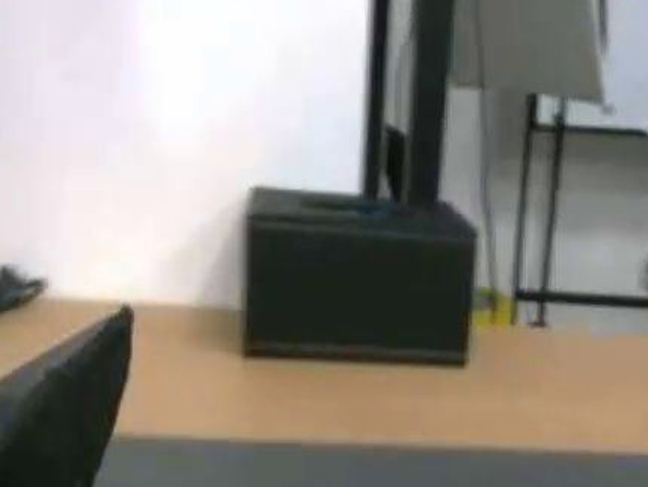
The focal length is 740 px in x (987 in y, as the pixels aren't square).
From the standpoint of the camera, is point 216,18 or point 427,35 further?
point 427,35

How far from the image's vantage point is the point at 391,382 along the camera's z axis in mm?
623

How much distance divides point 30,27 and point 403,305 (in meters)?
0.389

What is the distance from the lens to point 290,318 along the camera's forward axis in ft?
2.025

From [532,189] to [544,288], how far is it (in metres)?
0.319

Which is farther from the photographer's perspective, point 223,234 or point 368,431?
point 223,234

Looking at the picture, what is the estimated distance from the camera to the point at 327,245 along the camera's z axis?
609 millimetres

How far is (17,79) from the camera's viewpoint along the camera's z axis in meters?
0.704

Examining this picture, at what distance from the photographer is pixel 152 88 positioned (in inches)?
28.11

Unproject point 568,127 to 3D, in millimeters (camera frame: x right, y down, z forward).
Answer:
(963, -339, 2841)

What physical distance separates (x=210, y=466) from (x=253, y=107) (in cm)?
31.6

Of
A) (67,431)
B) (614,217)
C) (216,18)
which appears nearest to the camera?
(67,431)

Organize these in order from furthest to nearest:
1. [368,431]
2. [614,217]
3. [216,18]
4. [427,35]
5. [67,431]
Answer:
[614,217] → [427,35] → [216,18] → [368,431] → [67,431]

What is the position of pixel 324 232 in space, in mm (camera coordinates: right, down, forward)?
(2, -6, 608)

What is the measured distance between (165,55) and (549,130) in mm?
2360

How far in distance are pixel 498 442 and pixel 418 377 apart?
0.359ft

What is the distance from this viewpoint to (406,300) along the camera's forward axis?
619 mm

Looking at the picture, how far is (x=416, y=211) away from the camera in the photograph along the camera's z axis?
707mm

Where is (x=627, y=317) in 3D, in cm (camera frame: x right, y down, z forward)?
(131.0, 23.5, 304.5)

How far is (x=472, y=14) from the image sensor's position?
1.904 meters

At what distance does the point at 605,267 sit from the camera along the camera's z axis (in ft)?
9.921

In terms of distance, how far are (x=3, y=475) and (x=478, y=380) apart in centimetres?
57.8

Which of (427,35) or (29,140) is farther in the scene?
(427,35)
